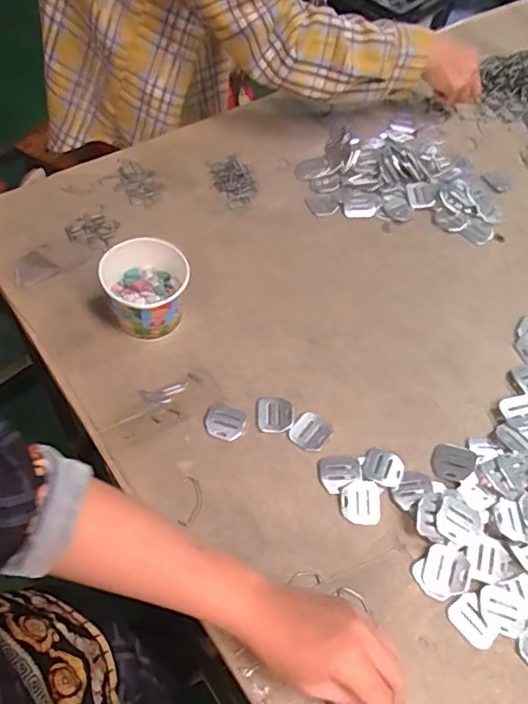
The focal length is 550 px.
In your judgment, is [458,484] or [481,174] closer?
[458,484]

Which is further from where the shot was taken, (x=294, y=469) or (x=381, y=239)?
(x=381, y=239)

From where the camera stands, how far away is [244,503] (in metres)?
0.52

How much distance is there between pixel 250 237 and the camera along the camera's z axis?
72.2cm

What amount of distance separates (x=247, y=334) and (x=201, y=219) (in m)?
0.20

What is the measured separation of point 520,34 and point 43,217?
3.057ft

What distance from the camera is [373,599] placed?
19.04 inches

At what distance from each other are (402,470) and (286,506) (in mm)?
125

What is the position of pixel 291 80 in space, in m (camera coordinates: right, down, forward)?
(0.033, -0.360, 0.762)

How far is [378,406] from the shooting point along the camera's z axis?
0.60 meters

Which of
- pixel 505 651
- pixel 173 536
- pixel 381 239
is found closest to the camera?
pixel 173 536

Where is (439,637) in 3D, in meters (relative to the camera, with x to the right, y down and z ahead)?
(0.150, 0.248, 0.476)

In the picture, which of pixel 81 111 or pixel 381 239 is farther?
pixel 81 111

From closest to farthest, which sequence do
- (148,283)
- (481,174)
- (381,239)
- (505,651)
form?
(505,651) < (148,283) < (381,239) < (481,174)

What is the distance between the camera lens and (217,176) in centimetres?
77.4

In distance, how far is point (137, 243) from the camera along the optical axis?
0.60 metres

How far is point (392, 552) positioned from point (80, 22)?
0.80 metres

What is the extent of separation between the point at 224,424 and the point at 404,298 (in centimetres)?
28.0

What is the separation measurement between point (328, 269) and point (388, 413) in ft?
0.68

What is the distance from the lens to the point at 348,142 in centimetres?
82.8

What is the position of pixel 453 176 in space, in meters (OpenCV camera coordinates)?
(0.266, -0.248, 0.828)

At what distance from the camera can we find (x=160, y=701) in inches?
25.36

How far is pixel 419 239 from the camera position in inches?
29.92
